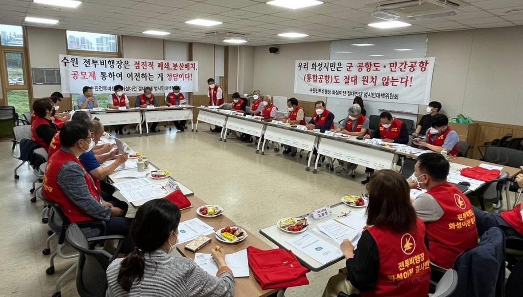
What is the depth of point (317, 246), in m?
1.841
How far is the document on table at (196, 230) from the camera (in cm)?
197.4
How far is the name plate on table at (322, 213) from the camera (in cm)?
222.8
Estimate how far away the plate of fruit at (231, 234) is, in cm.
189.0
